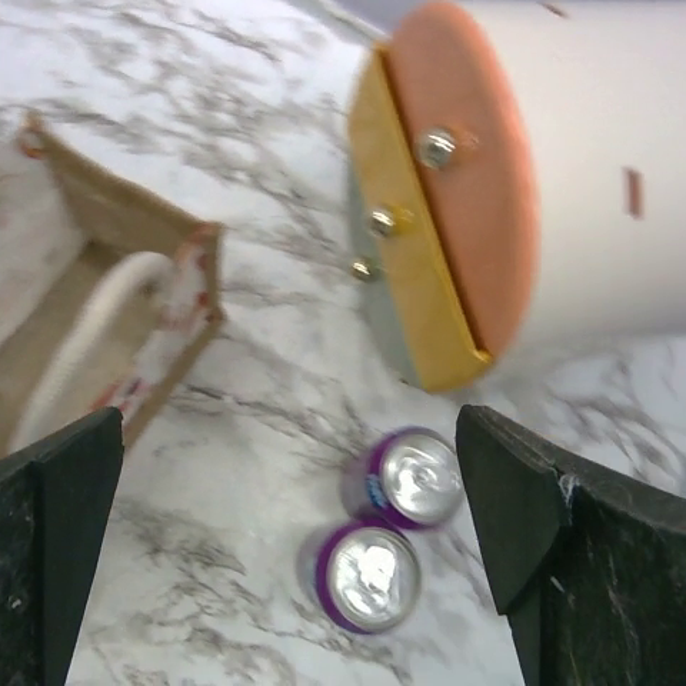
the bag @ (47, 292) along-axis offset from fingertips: 240 millimetres.
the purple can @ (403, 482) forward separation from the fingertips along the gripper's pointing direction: 70 millimetres.
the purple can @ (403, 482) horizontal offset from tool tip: Right: 61 millimetres.
